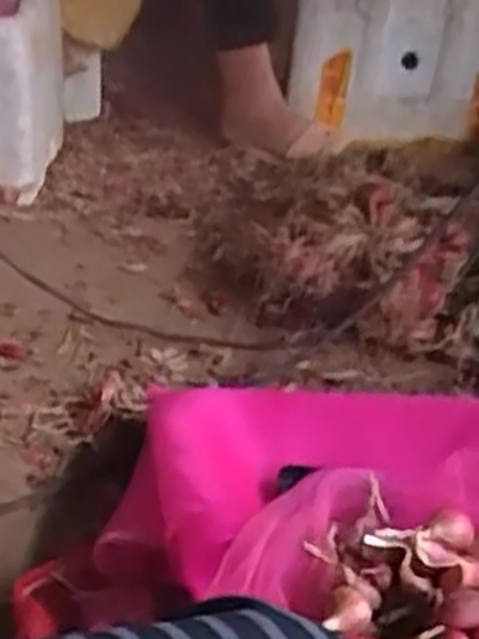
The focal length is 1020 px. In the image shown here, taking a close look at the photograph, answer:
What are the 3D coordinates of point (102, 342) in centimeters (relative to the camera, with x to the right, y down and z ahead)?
(-16.3, 2.8, 121.4)

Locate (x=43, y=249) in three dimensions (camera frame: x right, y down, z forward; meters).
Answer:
(-0.274, -0.097, 1.425)

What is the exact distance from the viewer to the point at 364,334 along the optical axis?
1.217 meters

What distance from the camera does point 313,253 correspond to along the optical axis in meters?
1.234

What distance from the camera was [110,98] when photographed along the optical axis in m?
1.919

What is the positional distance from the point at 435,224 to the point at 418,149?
64.2 centimetres

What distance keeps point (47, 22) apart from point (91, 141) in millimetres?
228

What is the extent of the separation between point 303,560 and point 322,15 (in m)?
1.374

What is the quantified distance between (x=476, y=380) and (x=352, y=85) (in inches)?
36.32

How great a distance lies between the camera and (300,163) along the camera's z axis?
5.542 ft

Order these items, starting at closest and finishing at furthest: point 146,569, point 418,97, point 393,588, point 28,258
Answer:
1. point 393,588
2. point 146,569
3. point 28,258
4. point 418,97

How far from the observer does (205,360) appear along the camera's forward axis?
1.185 m

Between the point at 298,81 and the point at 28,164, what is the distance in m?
0.586

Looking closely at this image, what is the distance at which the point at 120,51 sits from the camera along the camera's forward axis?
1.864m

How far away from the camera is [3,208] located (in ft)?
4.925

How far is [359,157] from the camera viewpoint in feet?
5.343

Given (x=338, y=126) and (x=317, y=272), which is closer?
(x=317, y=272)

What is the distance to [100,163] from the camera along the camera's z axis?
5.717 ft

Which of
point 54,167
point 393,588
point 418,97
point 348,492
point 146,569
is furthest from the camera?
point 418,97

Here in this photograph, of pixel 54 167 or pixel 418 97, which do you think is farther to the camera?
pixel 418 97

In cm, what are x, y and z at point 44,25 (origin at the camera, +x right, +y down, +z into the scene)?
(-30.4, -45.2, 162.5)

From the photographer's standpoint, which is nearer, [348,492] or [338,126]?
[348,492]

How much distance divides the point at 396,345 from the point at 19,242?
0.557 meters
